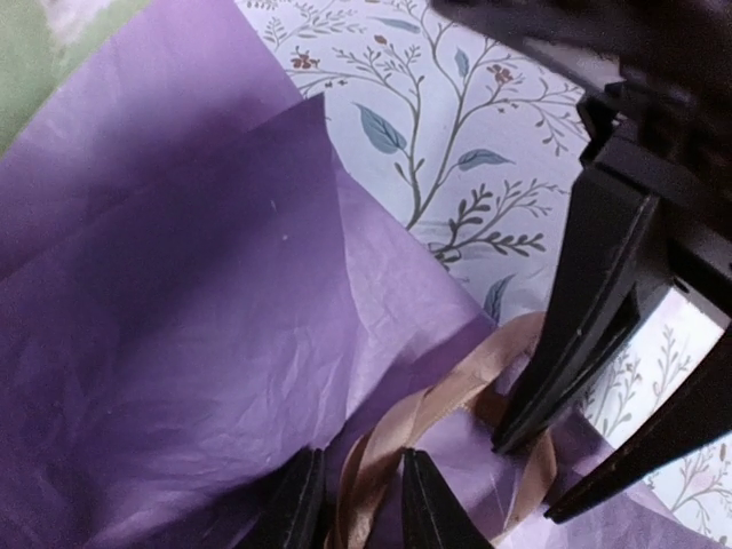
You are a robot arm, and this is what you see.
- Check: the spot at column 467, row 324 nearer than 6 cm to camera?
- no
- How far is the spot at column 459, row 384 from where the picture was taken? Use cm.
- 10.0 cm
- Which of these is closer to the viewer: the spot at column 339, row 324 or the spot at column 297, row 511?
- the spot at column 297, row 511
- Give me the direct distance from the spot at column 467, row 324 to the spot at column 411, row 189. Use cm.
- 5.6 cm
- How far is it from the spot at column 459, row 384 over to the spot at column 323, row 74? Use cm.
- 14.9 cm
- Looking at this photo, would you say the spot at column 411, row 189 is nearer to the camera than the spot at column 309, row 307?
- no
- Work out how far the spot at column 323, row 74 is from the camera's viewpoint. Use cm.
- 17.0 cm
